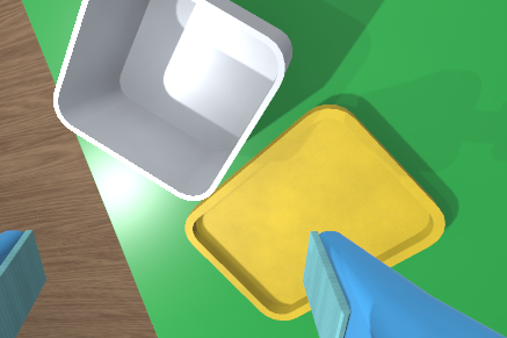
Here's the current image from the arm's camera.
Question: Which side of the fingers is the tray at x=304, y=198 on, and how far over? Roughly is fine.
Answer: 7 cm right

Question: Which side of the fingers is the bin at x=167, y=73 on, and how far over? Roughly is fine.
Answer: 2 cm left

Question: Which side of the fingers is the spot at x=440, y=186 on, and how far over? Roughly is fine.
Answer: 15 cm right

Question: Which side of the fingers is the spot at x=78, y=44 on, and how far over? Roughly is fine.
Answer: 6 cm left

